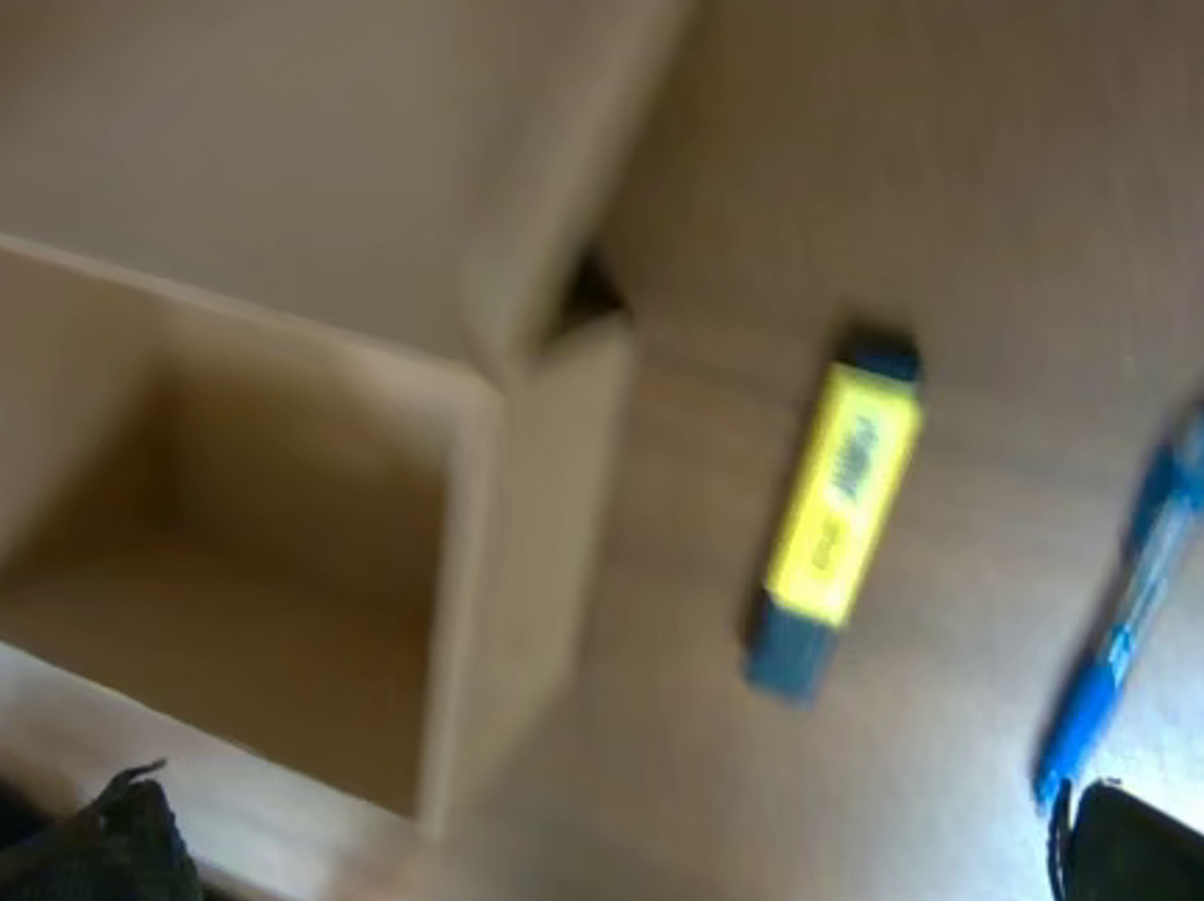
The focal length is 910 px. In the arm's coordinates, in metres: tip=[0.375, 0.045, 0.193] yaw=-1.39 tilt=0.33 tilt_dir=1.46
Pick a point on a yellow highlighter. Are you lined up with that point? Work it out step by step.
Yellow highlighter: pixel (866, 421)
Spot straight below the gripper: (832, 416)
Gap right in the picture ≈ 0.009 m
Gap up in the picture ≈ -0.001 m
Picture right, in the arm's axes = (cos(yaw), sin(yaw)) = (cos(-1.39), sin(-1.39)) = (0.180, -0.984)
Picture up, in the arm's axes = (-sin(yaw), cos(yaw)) = (0.984, 0.180)
Move = gap right · picture right + gap up · picture up = 0.009 · (0.180, -0.984) + (-0.001) · (0.984, 0.180) = (0.001, -0.009) m
New position = tip + move = (0.375, 0.045) + (0.001, -0.009) = (0.376, 0.036) m
Distance to move = √(0.001² + (-0.009)²) = 0.009 m
Lined up (within 0.02 m)? 0.009 < 0.02, so yes
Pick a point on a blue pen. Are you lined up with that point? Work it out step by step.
Blue pen: pixel (1174, 501)
Spot straight below the gripper: (832, 416)
Gap right in the picture ≈ 0.095 m
Gap up in the picture ≈ -0.019 m
Picture right, in the arm's axes = (cos(yaw), sin(yaw)) = (cos(-1.39), sin(-1.39)) = (0.180, -0.984)
Picture up, in the arm's axes = (-sin(yaw), cos(yaw)) = (0.984, 0.180)
Move = gap right · picture right + gap up · picture up = 0.095 · (0.180, -0.984) + (-0.019) · (0.984, 0.180) = (-0.002, -0.097) m
New position = tip + move = (0.375, 0.045) + (-0.002, -0.097) = (0.373, -0.052) m
Distance to move = √((-0.002)² + (-0.097)²) = 0.097 m
Lined up (within 0.02 m)? 0.097 ≥ 0.02, so no
